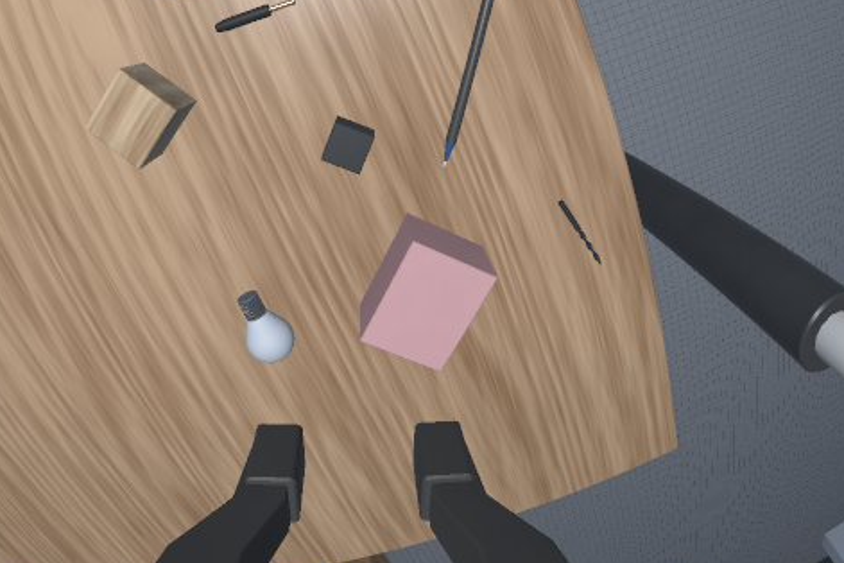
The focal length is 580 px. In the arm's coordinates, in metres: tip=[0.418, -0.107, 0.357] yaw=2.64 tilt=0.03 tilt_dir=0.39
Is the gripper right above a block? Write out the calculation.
Block: pixel (348, 144)
Where the gripper would land: (363, 156)
Gap right in the picture: about -0.009 m
Gap up in the picture: about 0.008 m
Picture right, in the arm's axes = (cos(yaw), sin(yaw)) = (cos(2.64), sin(2.64)) = (-0.877, 0.481)
Picture up, in the arm's axes = (-sin(yaw), cos(yaw)) = (-0.481, -0.877)
Move = gap right * picture right + gap up * picture up = -0.009 * (-0.877, 0.481) + 0.008 * (-0.481, -0.877) = (0.004, -0.011) m
Target = tip + move = (0.418, -0.107) + (0.004, -0.011) = (0.422, -0.118) m
Length of the move = sqrt(0.004^2 + (-0.011)^2) = 0.012 m
Lined up (within 0.02 m)? 0.012 < 0.02, so yes
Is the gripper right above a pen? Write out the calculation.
Pen: pixel (473, 54)
Where the gripper would land: (363, 156)
Gap right in the picture: about 0.073 m
Gap up in the picture: about 0.064 m
Picture right, in the arm's axes = (cos(yaw), sin(yaw)) = (cos(2.64), sin(2.64)) = (-0.877, 0.481)
Picture up, in the arm's axes = (-sin(yaw), cos(yaw)) = (-0.481, -0.877)
Move = gap right * picture right + gap up * picture up = 0.073 * (-0.877, 0.481) + 0.064 * (-0.481, -0.877) = (-0.095, -0.021) m
Target = tip + move = (0.418, -0.107) + (-0.095, -0.021) = (0.323, -0.128) m
Length of the move = sqrt((-0.095)^2 + (-0.021)^2) = 0.097 m
Lined up (within 0.02 m)? 0.097 >= 0.02, so no
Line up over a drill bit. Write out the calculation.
Drill bit: pixel (577, 228)
Where the gripper would land: (363, 156)
Gap right in the picture: about 0.158 m
Gap up in the picture: about -0.059 m
Picture right, in the arm's axes = (cos(yaw), sin(yaw)) = (cos(2.64), sin(2.64)) = (-0.877, 0.481)
Picture up, in the arm's axes = (-sin(yaw), cos(yaw)) = (-0.481, -0.877)
Move = gap right * picture right + gap up * picture up = 0.158 * (-0.877, 0.481) + (-0.059) * (-0.481, -0.877) = (-0.110, 0.128) m
Target = tip + move = (0.418, -0.107) + (-0.110, 0.128) = (0.308, 0.021) m
Length of the move = sqrt((-0.110)^2 + 0.128^2) = 0.169 m
Lined up before moving (within 0.02 m)? 0.169 >= 0.02, so no
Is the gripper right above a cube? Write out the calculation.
Cube: pixel (140, 113)
Where the gripper would land: (363, 156)
Gap right in the picture: about -0.138 m
Gap up in the picture: about 0.035 m
Picture right, in the arm's axes = (cos(yaw), sin(yaw)) = (cos(2.64), sin(2.64)) = (-0.877, 0.481)
Picture up, in the arm's axes = (-sin(yaw), cos(yaw)) = (-0.481, -0.877)
Move = gap right * picture right + gap up * picture up = -0.138 * (-0.877, 0.481) + 0.035 * (-0.481, -0.877) = (0.104, -0.097) m
Target = tip + move = (0.418, -0.107) + (0.104, -0.097) = (0.522, -0.204) m
Length of the move = sqrt(0.104^2 + (-0.097)^2) = 0.142 m
Lined up (within 0.02 m)? 0.142 >= 0.02, so no
